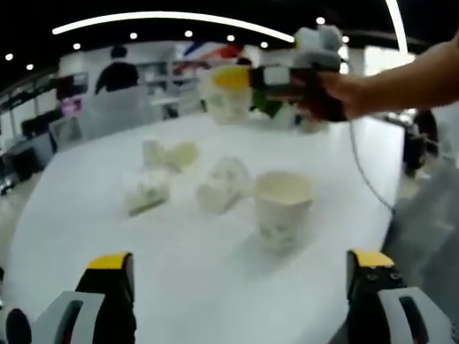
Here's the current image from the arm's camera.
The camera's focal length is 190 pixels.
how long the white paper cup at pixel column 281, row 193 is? The object referred to as the white paper cup at pixel column 281, row 193 is roughly 9 centimeters long.
